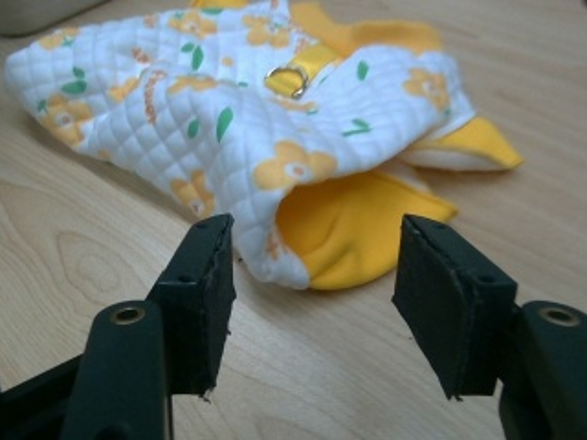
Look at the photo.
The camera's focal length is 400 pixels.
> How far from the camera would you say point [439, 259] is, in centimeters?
8.1 centimeters from the camera.
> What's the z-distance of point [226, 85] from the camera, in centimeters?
The depth is 16.2 centimeters.
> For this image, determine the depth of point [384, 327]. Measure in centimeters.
15.2 centimeters.
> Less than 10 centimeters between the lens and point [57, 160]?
No
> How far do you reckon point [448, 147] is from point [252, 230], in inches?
Close to 4.3 inches.
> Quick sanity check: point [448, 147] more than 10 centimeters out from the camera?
Yes
